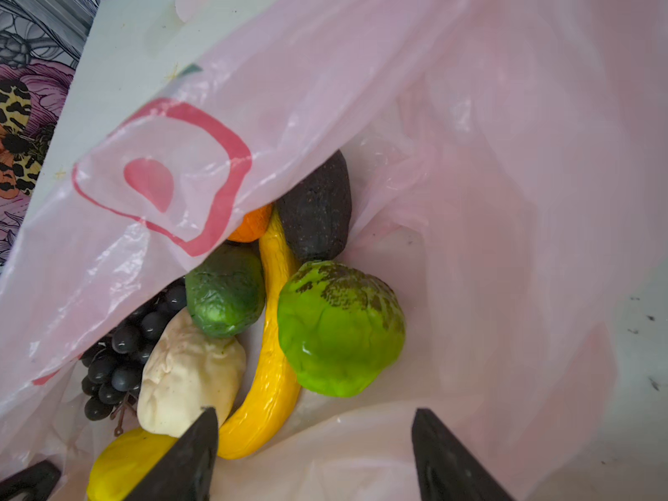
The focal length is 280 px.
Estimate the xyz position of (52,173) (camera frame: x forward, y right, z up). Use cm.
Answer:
(35.0, -37.2, 9.6)

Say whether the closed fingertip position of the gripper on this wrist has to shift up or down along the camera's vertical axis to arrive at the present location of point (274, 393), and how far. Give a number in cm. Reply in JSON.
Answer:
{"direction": "down", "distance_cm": 3.0}

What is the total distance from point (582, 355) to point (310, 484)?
181mm

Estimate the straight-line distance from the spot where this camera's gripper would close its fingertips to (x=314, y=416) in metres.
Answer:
0.117

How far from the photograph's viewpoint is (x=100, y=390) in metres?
0.198

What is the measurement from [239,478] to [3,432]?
5.58 inches

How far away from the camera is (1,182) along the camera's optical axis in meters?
0.373

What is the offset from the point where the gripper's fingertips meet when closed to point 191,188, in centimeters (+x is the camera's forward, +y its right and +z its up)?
(0.5, -4.3, 7.5)

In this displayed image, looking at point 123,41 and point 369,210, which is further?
point 123,41

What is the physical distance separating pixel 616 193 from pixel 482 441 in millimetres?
153

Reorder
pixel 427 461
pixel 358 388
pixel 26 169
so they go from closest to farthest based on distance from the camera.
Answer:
pixel 427 461 → pixel 358 388 → pixel 26 169

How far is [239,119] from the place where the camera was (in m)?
0.087

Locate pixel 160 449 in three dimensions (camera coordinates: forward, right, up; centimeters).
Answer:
(16.6, -11.1, -11.8)

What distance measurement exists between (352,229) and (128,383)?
7.76 inches

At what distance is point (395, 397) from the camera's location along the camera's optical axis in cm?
18.2

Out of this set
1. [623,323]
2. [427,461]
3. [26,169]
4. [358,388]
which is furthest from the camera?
[26,169]

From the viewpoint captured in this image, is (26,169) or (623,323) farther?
(26,169)

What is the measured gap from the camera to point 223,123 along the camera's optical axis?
0.087m

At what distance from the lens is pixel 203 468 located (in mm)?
75

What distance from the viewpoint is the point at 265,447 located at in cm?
19.9

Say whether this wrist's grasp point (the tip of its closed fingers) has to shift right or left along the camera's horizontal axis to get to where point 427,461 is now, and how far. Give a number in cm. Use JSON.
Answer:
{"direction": "right", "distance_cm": 3.4}

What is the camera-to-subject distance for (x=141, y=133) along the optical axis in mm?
84

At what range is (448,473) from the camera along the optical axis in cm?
6.8

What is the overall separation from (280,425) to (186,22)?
0.411m

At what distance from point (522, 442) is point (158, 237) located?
210 mm

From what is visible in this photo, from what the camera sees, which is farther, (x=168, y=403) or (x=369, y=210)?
(x=369, y=210)

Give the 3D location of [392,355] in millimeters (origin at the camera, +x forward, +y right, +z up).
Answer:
(142, 29, -50)
